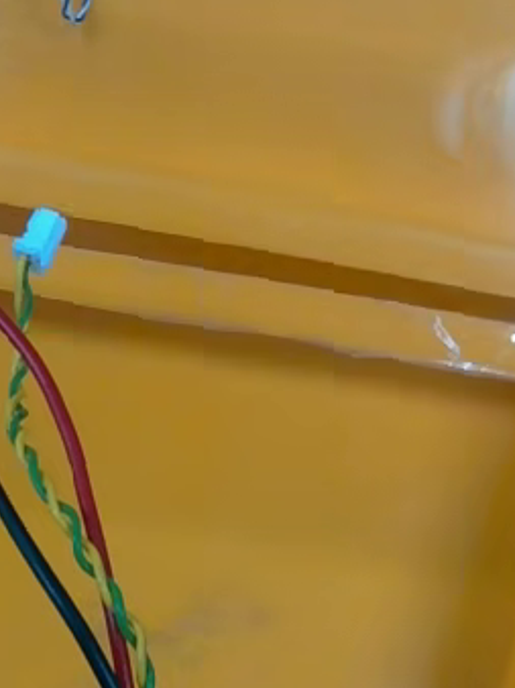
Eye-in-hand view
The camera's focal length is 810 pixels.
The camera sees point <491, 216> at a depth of 12.1 inches.
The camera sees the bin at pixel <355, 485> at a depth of 12.2 inches.
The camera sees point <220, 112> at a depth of 11.4 inches.
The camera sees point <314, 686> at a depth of 12.5 inches.
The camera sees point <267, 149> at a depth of 11.5 inches.
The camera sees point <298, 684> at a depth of 12.5 inches.
